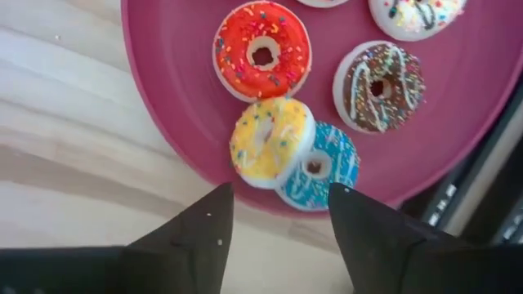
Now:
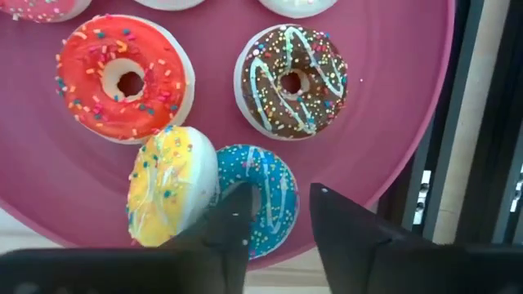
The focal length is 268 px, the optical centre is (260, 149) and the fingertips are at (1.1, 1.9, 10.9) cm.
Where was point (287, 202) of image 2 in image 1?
[351, 174]
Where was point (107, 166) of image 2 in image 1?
[219, 110]
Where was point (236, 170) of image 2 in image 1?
[319, 140]
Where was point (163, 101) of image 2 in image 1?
[288, 78]
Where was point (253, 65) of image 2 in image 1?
[359, 67]
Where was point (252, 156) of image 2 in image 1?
[333, 133]
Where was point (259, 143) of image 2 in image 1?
[338, 126]
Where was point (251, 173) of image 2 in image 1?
[329, 146]
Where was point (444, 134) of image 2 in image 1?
[476, 162]
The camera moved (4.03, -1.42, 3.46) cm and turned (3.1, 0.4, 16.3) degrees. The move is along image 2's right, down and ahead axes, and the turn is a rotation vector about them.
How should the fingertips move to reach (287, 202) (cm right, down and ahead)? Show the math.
Same point in image 1: (351, 174)
Lens distortion: small
With the camera's turn undone = (351, 174) rotated by (-3.1, -0.4, -16.3) degrees = (355, 162)
Disparity in x = 355 - 287 = 68 px
Pixels from centre = 355 - 260 = 95 px
Depth = (focal length * move right - pixels from centre * move ahead) / disparity = (268 * 4.03 - 95 * 3.46) / 68 = (1080.04 - 328.7) / 68 = 751.34 / 68 = 11.0 cm
Right of the camera = (x - centre x) * depth / focal length = (287 - 260) * 11.0 / 268 = 1.1 cm
Down from the camera = (y - centre y) * depth / focal length = (202 - 149) * 11.0 / 268 = 2.2 cm
From the fingertips = (right, down, depth) - fingertips = (1.1, 2.2, 11.0) - (1.1, 1.9, 10.9) = (0.0, 0.3, 0.1) cm
Would closing now pinch that exact spot? yes
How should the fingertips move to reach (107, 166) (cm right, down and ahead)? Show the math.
Same point in image 1: (219, 110)
Lens distortion: small
With the camera's turn undone = (219, 110) rotated by (-3.1, -0.4, -16.3) degrees = (210, 138)
Disparity in x = 210 - 107 = 103 px
Pixels from centre = 210 - 260 = -50 px
Depth = (focal length * move right - pixels from centre * move ahead) / disparity = (268 * 4.03 - (-50) * 3.46) / 103 = (1080.04 - (-173)) / 103 = 1253.04 / 103 = 12.2 cm
Right of the camera = (x - centre x) * depth / focal length = (107 - 260) * 12.2 / 268 = -7.0 cm
Down from the camera = (y - centre y) * depth / focal length = (166 - 149) * 12.2 / 268 = 0.8 cm
From the fingertips = (right, down, depth) - fingertips = (-7.0, 0.8, 12.2) - (1.1, 1.9, 10.9) = (-8.1, -1.1, 1.3) cm
Would closing now pinch that exact spot? no
